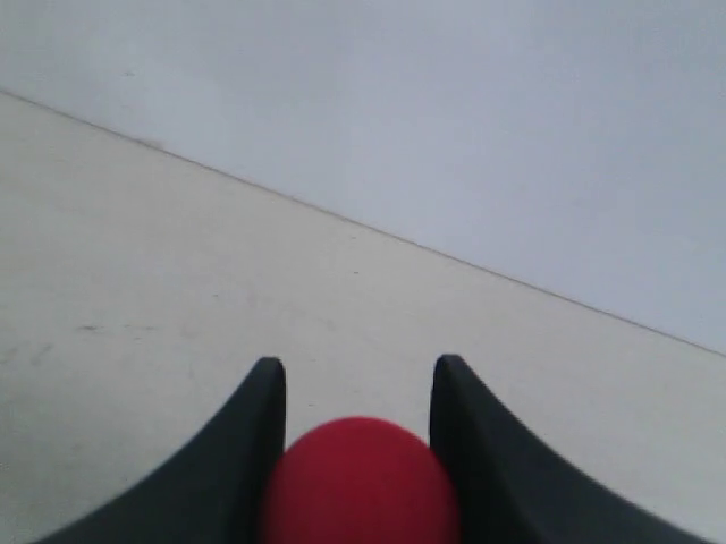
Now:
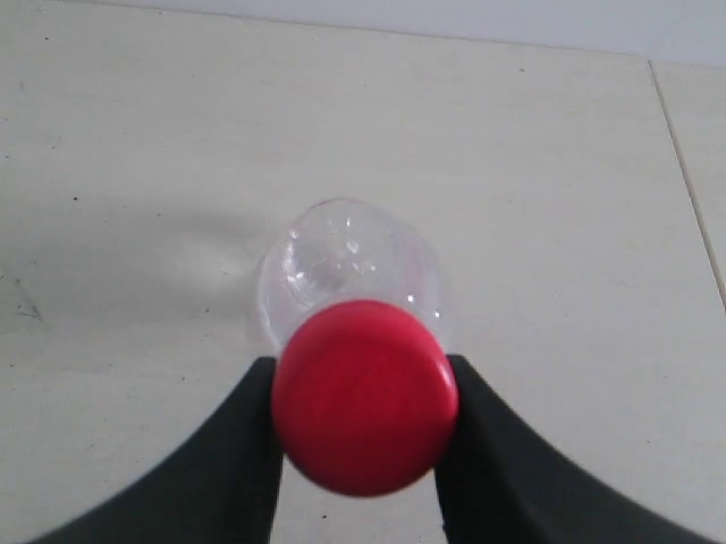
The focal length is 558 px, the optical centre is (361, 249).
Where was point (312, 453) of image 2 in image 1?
moved
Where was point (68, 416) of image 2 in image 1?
out of view
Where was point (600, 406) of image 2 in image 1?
out of view
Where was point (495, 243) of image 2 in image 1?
out of view
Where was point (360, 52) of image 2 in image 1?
[620, 343]
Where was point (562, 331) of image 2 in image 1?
out of view
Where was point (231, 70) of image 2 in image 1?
[508, 341]
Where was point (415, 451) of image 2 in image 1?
moved
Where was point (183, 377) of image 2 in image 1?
out of view
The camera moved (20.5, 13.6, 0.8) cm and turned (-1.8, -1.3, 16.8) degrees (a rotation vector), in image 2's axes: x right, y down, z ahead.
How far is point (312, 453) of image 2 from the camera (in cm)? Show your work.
In image 1: it moved, so can't triangulate
Estimated depth: about 9.0 cm
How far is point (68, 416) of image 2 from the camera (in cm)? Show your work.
In image 1: out of view, so can't triangulate
Estimated depth: about 27.2 cm
